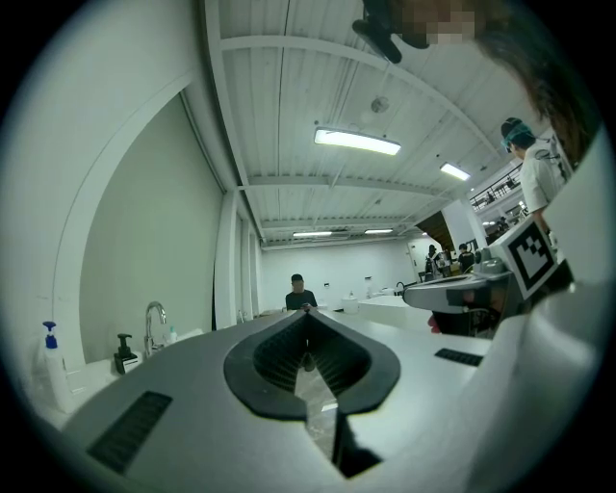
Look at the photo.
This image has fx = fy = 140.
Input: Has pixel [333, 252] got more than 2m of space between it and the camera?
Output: Yes.
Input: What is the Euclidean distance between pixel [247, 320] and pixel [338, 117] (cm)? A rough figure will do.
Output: They're about 329cm apart.
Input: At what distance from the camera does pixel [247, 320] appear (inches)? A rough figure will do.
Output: That's 87in.
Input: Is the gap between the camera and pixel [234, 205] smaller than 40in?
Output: No.
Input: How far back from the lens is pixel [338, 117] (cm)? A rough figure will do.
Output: About 142cm from the camera.
